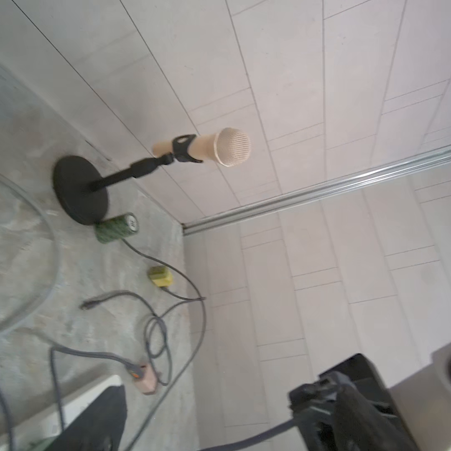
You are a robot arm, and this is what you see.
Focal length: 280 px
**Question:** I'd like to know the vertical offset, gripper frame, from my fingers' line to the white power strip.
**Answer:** 22.9 cm down

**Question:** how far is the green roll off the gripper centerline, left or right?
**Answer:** 18.5 cm to the left

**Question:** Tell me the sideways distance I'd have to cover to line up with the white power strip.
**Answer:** 21.0 cm to the left

